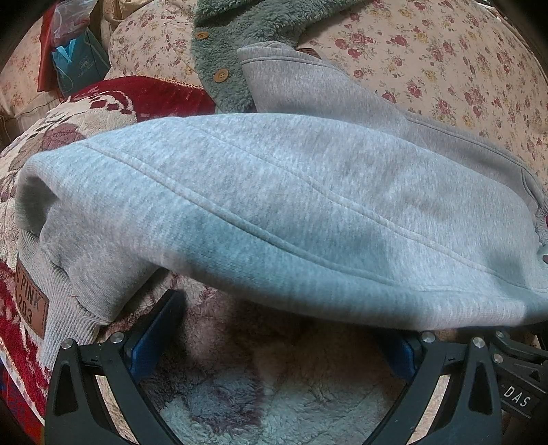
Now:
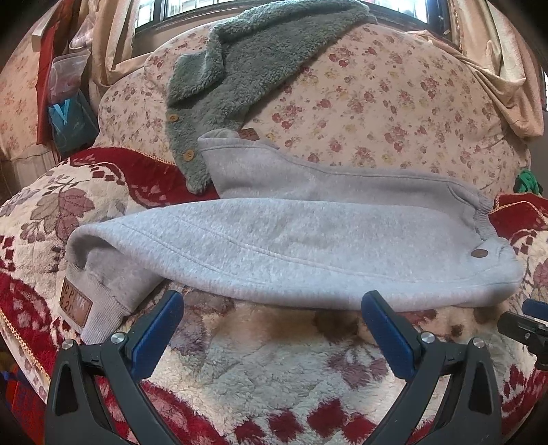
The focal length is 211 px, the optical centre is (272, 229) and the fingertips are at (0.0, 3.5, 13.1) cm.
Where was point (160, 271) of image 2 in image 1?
[153, 256]
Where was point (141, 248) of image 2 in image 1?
[107, 194]
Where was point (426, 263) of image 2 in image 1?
[521, 262]
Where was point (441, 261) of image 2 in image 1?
[530, 262]
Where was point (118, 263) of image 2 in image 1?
[85, 227]
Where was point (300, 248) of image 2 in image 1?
[417, 217]
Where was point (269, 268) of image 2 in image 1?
[383, 249]
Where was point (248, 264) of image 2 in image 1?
[351, 239]
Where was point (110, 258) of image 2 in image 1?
[74, 219]
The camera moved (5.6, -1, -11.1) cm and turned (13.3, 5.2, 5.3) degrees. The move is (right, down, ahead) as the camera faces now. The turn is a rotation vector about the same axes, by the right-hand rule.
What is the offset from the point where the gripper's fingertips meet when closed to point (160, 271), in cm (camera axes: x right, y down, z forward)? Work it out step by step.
In image 1: (153, 256)
Lens distortion: large, but it mostly cancels out here
With the camera's turn undone = (153, 256) rotated by (-13.3, -5.2, -5.3) degrees = (123, 325)
Shift in y = 325 - 271 = 54 px
Pixels from centre = 325 - 229 = 96 px
Depth = (focal length * move down - pixels from centre * move ahead) / shift = (211 * (-1) - 96 * (-11.1)) / 54 = (-211 - (-1065.6)) / 54 = 854.6 / 54 = 15.8 cm
Right of the camera ≈ -9.4 cm
Down from the camera ≈ 3.6 cm
Offset = (right, down, depth) - fingertips = (-9.4, 3.6, 15.8) - (0.0, 3.5, 13.1) = (-9.4, 0.1, 2.7) cm
Would closing now pinch that exact spot? no
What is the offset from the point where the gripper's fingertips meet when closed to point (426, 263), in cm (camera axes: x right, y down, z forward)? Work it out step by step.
In image 1: (521, 262)
Lens distortion: too large to triangulate
Depth ≈ 22.3 cm
Right of the camera ≈ 20.4 cm
Down from the camera ≈ 4.4 cm
Offset = (right, down, depth) - fingertips = (20.4, 4.4, 22.3) - (0.0, 3.5, 13.1) = (20.4, 0.9, 9.2) cm
Would closing now pinch that exact spot? no
